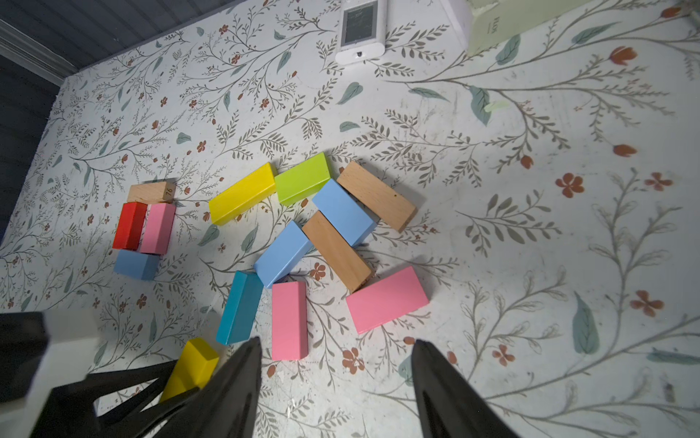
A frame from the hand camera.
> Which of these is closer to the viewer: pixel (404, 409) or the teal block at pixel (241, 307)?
pixel (404, 409)
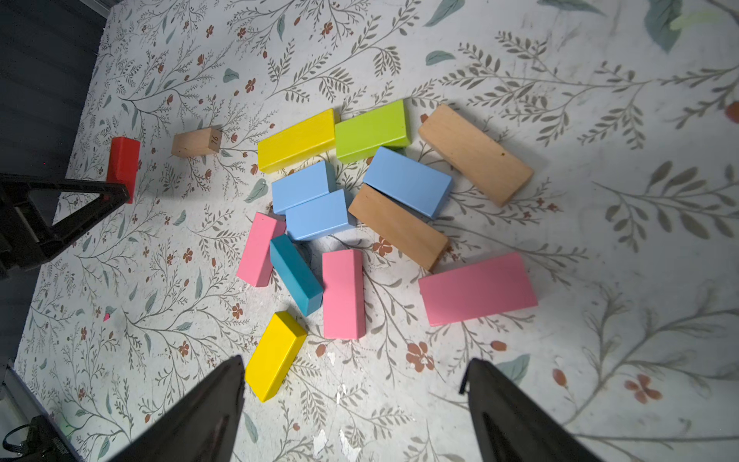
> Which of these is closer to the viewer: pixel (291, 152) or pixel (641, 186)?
pixel (641, 186)
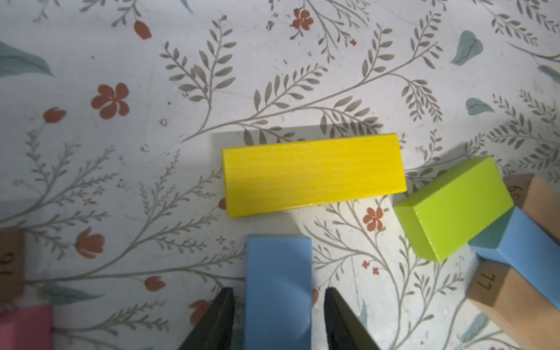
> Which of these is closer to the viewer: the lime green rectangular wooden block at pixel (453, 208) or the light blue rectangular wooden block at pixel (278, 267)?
light blue rectangular wooden block
